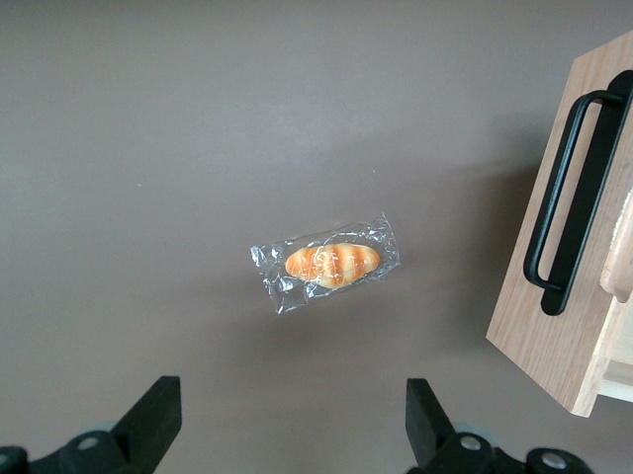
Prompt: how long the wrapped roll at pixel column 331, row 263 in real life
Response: A ruler laid along the wrapped roll at pixel column 331, row 263 would read about 13.0 centimeters.

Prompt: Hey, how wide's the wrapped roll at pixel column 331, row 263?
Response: The real-world width of the wrapped roll at pixel column 331, row 263 is close to 6.2 centimeters.

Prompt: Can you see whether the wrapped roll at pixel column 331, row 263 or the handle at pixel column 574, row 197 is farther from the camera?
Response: When the wrapped roll at pixel column 331, row 263 and the handle at pixel column 574, row 197 are compared by camera distance, the farther is the wrapped roll.

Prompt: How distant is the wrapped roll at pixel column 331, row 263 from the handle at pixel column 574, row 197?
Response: The real-world distance between the handle at pixel column 574, row 197 and the wrapped roll at pixel column 331, row 263 is approximately 29.0 centimeters.

